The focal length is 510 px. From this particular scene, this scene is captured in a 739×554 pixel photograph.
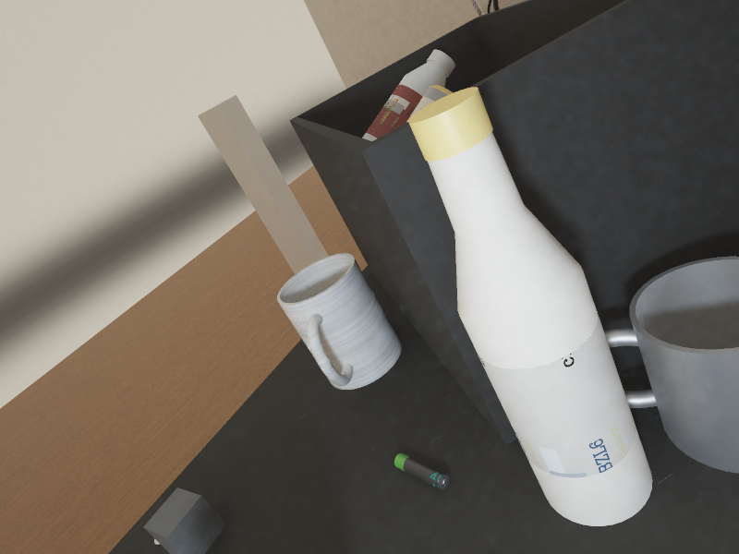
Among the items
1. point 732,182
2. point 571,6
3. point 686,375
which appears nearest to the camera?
point 686,375

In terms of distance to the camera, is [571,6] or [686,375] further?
[571,6]

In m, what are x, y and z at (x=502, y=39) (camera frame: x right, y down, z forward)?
(0.149, -0.268, 0.578)

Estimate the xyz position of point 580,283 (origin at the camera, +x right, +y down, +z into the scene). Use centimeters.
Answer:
(9.2, 0.3, 22.3)

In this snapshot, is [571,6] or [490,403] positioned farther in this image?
[571,6]

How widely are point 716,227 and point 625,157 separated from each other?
0.293 ft

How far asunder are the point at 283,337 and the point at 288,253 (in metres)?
0.445

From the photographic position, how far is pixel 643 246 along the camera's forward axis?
1.051 ft

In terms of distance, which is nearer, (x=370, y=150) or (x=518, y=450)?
(x=370, y=150)

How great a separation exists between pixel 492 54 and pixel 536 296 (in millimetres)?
491

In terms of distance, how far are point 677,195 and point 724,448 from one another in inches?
5.81

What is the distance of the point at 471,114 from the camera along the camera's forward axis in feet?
0.641

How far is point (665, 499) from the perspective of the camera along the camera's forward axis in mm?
270

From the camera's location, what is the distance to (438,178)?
21.3 cm

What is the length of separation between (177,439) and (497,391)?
7.675 ft

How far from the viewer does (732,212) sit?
32.8cm

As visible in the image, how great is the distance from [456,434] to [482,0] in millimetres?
956

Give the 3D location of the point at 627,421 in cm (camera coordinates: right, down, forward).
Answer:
(12.9, 7.2, 25.5)

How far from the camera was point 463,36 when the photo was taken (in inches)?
24.22

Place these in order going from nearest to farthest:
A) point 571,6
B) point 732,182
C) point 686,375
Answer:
point 686,375 < point 732,182 < point 571,6

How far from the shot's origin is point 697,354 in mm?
235

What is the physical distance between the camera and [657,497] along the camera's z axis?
10.74 inches

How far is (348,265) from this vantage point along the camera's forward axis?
19.55 inches
